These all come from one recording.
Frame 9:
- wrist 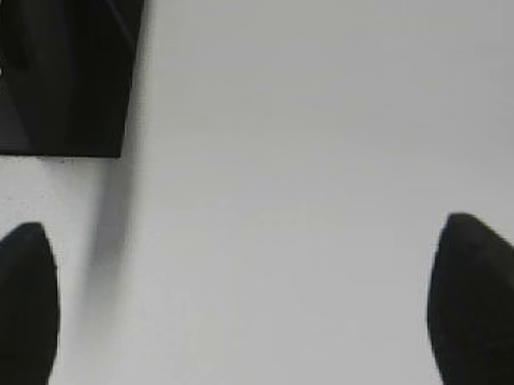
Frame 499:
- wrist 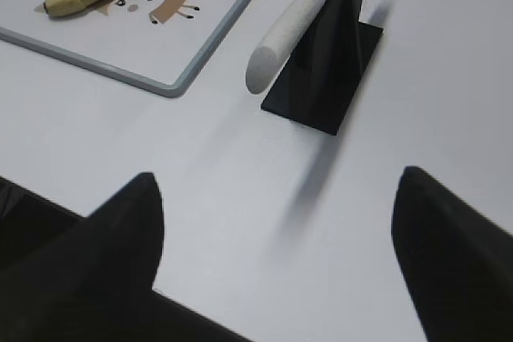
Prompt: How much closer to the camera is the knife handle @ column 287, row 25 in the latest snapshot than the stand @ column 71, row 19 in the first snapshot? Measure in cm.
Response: 10.9 cm

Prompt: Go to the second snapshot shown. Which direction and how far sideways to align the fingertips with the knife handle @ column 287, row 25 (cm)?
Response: 0.8 cm right

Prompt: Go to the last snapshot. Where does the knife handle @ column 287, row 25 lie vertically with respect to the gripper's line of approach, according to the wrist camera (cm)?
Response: 0.5 cm up

